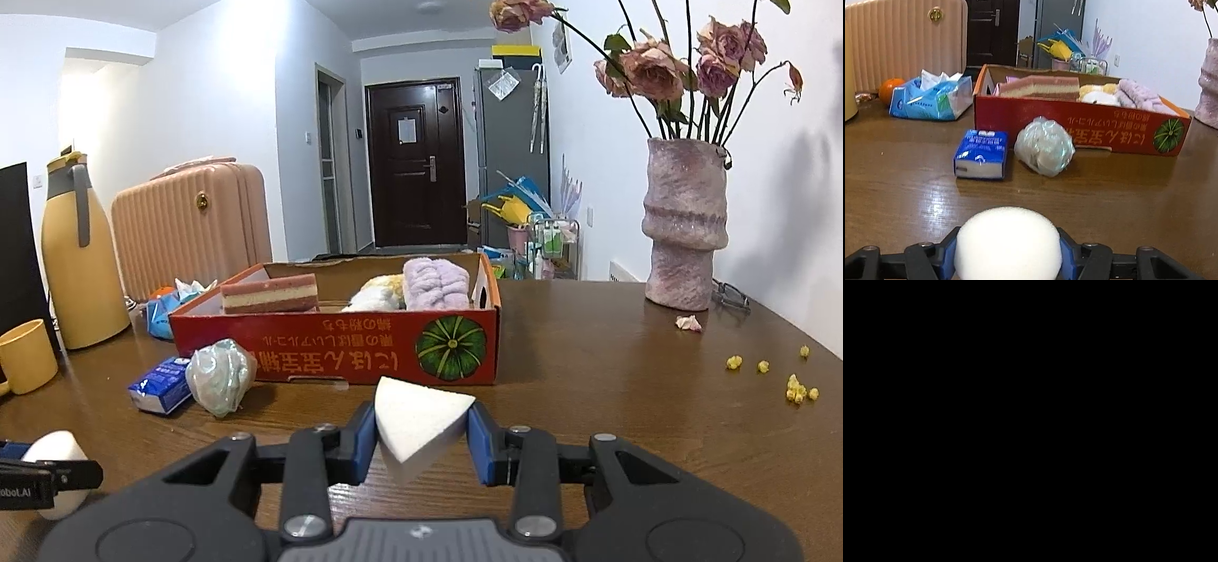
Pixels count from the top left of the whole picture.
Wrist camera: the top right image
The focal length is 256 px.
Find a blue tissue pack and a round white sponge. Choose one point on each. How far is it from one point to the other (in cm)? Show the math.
Blue tissue pack: at (982, 154), depth ≈ 27.0 cm
Round white sponge: at (1007, 250), depth ≈ 11.2 cm
Gap in the image plane ≈ 6.0 cm
Depth gap = 27.0 - 11.2 = 15.8 cm
Straight-line distance = sqrt(gap in the image plane^2 + depth gap^2) = sqrt(6.0^2 + 15.8^2) = 16.9 cm
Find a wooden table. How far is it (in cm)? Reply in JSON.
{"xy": [874, 202], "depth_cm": 23.4}
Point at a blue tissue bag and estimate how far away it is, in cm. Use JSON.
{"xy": [932, 99], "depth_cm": 39.9}
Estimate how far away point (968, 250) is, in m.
0.11
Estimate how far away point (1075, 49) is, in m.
2.30
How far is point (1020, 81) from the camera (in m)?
0.32
